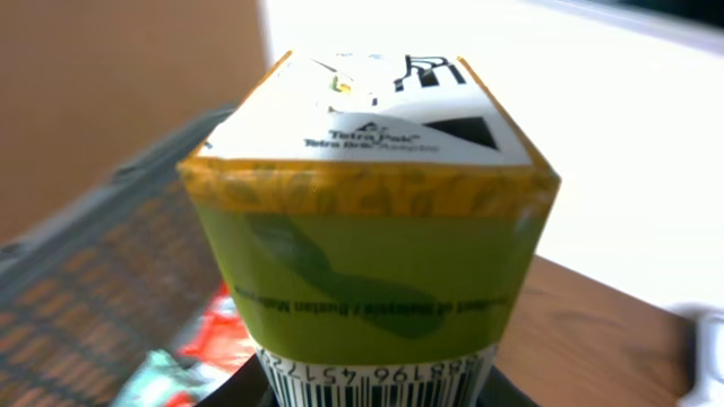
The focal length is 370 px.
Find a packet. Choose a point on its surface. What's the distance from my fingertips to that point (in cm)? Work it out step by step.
Where the fingertips would meet: pixel (361, 333), depth ≈ 9.5 cm
Packet: pixel (370, 181), depth ≈ 4.5 cm
Ahead = object depth - fingertip depth = 4.5 - 9.5 = -5.0 cm
Right of the fingertips ≈ 0.2 cm
Down from the fingertips ≈ -3.6 cm
Straight-line distance = sqrt(ahead^2 + right^2 + down^2) = sqrt((-5.0)^2 + 0.2^2 + (-3.6)^2) = 6.2 cm
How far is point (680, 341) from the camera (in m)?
0.553
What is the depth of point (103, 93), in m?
0.534
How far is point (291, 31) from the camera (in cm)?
58.5
